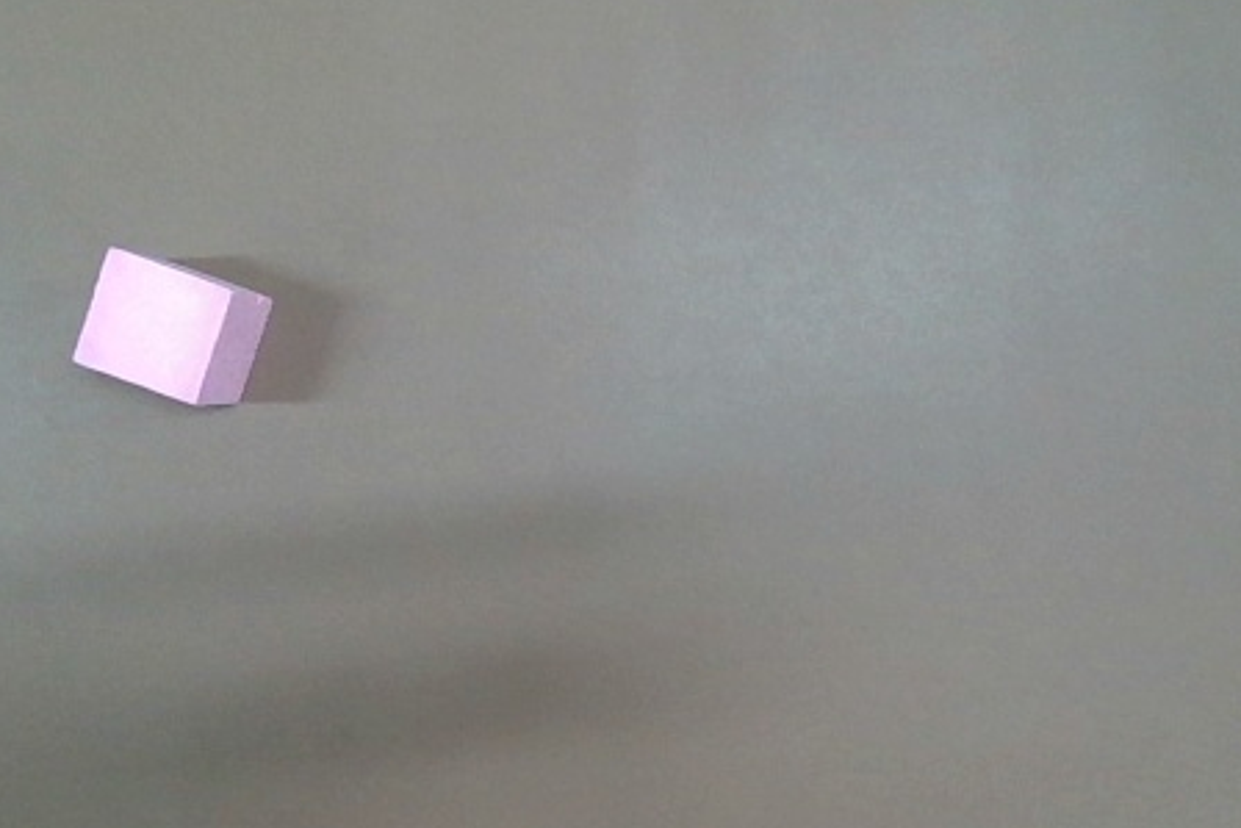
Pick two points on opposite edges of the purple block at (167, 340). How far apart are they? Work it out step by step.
Actual size ≈ 6.0 cm
Opposite edges: (152, 388), (192, 270)
Size in the image = sqrt((192 - 152)^2 + (388 - 270)^2) = 125 px
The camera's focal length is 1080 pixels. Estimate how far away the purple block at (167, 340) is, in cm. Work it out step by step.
Depth = focal length * actual size / size in the image = 1080 * 6.0 / 125 = 51.8 cm
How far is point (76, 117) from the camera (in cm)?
55.8
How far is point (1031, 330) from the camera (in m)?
0.572
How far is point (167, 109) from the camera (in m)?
0.558
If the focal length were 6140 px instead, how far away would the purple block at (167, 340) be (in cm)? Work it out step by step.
Depth = focal length * actual size / size in the image = 6140 * 6.0 / 125 = 294.7 cm
